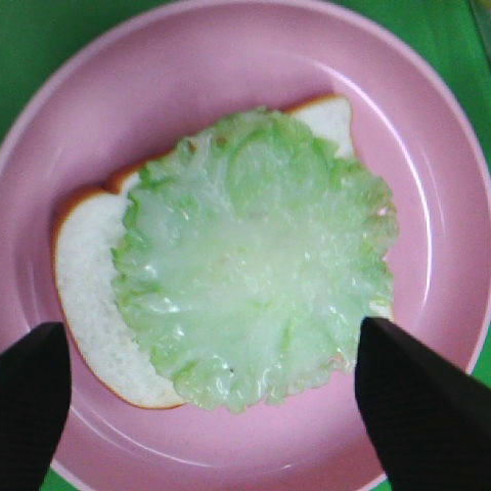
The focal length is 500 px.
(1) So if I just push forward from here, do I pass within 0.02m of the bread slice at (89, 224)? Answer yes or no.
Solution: no
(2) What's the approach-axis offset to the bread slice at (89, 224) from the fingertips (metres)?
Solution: 0.074m
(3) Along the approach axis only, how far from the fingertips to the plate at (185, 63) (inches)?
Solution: 3.9in
